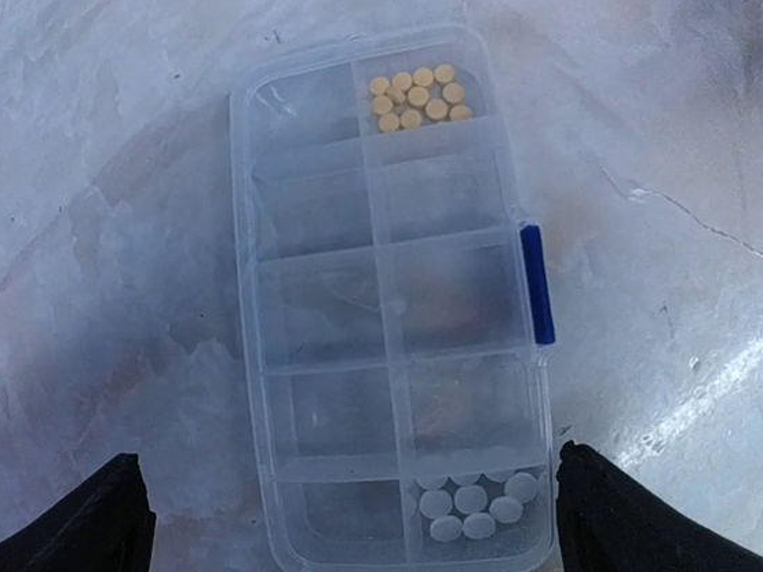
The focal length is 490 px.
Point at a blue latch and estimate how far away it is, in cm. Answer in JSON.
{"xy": [535, 283], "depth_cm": 11.2}
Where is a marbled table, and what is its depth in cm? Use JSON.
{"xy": [54, 174], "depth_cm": 16.0}
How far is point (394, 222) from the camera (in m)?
0.124
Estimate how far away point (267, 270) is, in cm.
13.1
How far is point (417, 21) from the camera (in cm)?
13.1
